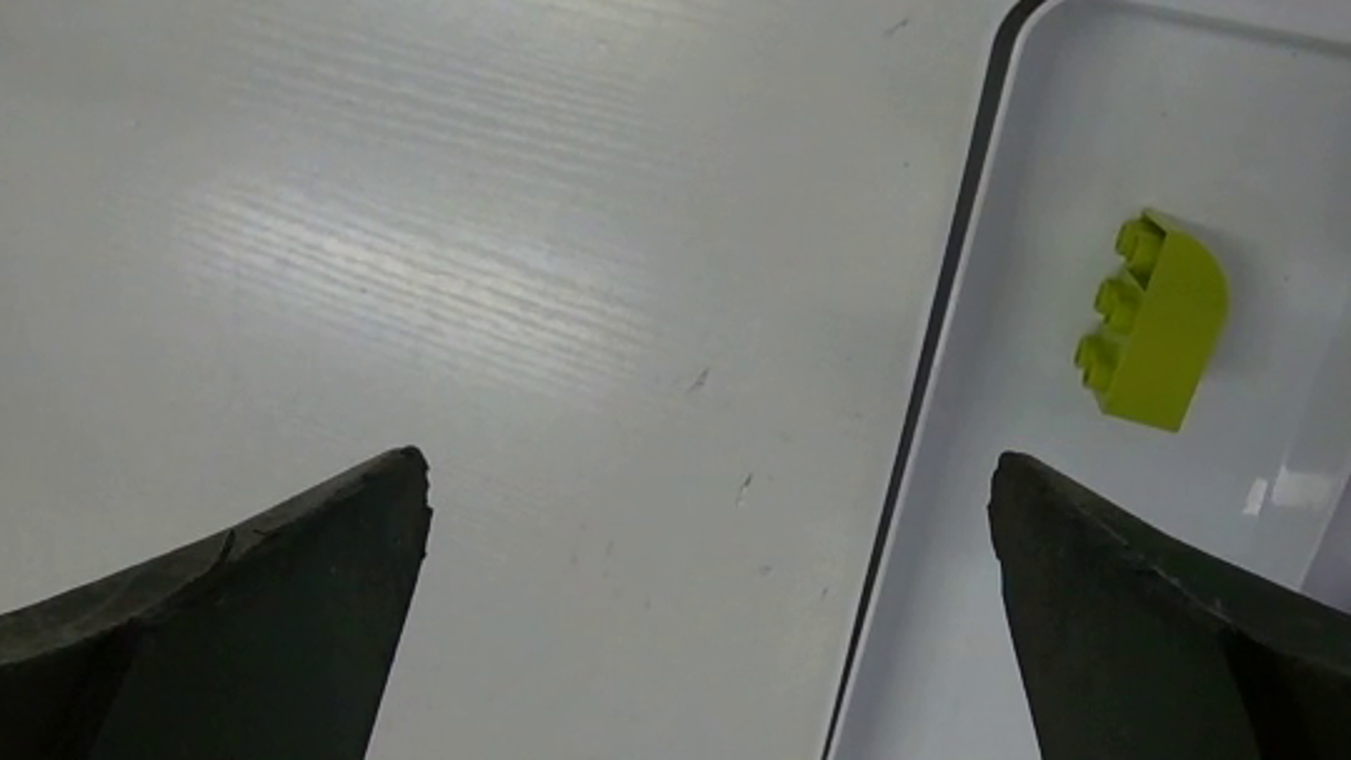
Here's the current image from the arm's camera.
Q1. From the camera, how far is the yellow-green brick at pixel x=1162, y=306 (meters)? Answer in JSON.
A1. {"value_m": 0.230}

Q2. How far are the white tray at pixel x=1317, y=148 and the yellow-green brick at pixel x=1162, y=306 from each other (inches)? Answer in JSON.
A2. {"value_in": 2.4}

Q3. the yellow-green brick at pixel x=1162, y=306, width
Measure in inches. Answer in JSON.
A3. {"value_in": 1.2}

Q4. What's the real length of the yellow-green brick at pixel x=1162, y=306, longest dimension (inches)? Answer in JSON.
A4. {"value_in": 1.8}

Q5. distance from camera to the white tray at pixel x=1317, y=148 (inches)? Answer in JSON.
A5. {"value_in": 9.6}

